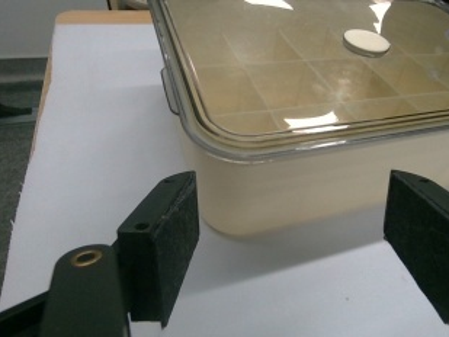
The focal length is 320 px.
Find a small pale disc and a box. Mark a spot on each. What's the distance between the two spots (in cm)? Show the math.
Small pale disc: pixel (365, 42), depth ≈ 23.3 cm
Box: pixel (310, 114), depth ≈ 21.9 cm
Difference in the image plane ≈ 7.1 cm
Depth difference = 23.3 - 21.9 = 1.4 cm
Distance = √(difference in the image plane² + depth difference²) = √(7.1² + 1.4²) = 7.2 cm
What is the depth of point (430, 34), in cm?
32.6
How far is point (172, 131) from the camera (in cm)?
26.1
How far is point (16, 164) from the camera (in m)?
1.015
